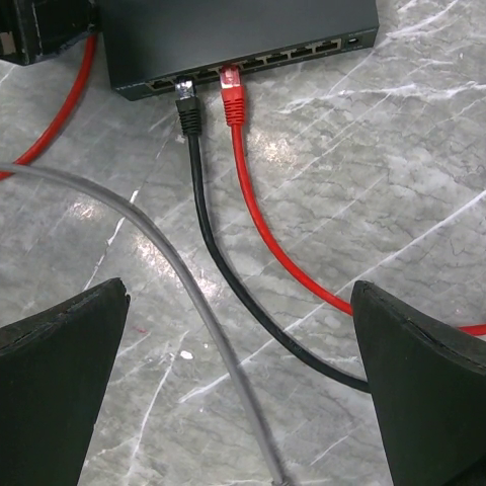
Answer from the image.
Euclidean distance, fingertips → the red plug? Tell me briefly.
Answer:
Distance is 13.7 centimeters.
